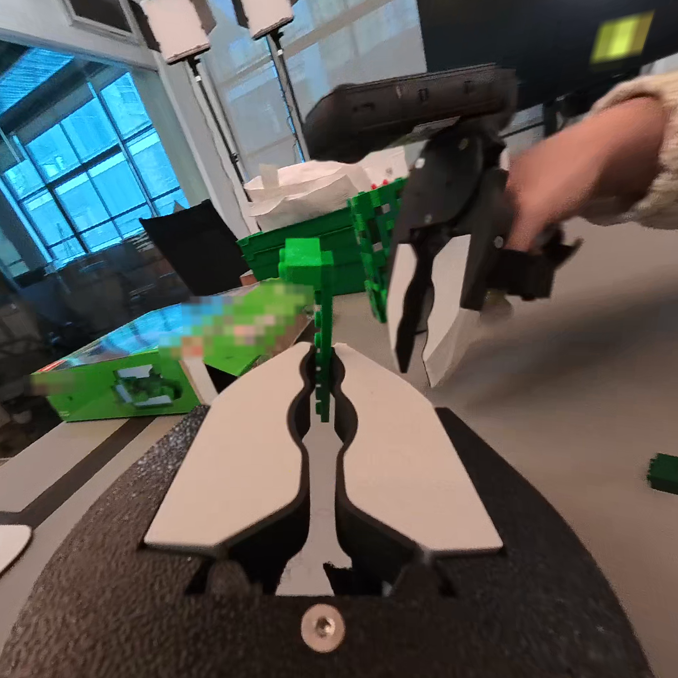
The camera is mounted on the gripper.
The nearer to the camera, of the spot at pixel (458, 527) and the spot at pixel (358, 65), is the spot at pixel (458, 527).
Out of the spot at pixel (182, 18) and the spot at pixel (375, 214), the one further from the camera is the spot at pixel (182, 18).
Judging by eye, the spot at pixel (41, 211) is 4.462 m from the camera.
Taking depth into account, the spot at pixel (375, 214) and the spot at pixel (182, 18) are 1.888 m apart.
From where the picture was taken, the spot at pixel (237, 469) is about 0.074 m away.
